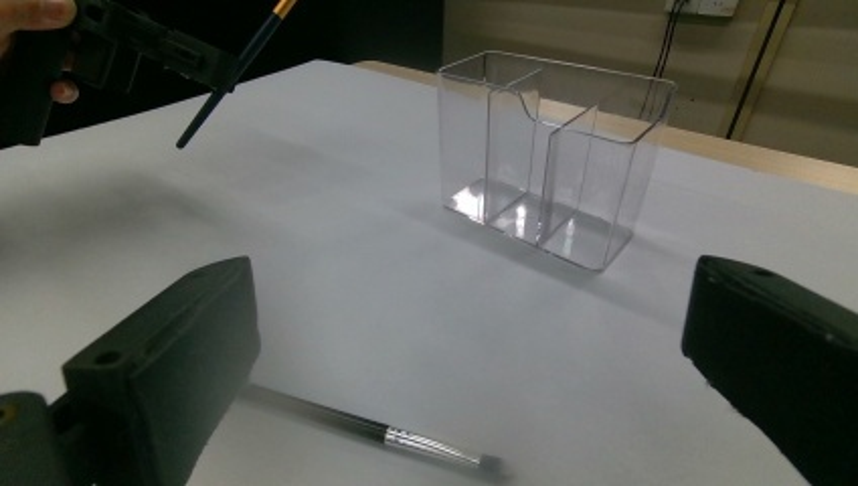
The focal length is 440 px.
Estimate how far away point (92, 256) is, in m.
0.30
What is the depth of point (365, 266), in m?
0.28
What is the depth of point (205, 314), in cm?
7.0
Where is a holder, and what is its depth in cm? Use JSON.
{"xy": [559, 134], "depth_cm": 23.3}
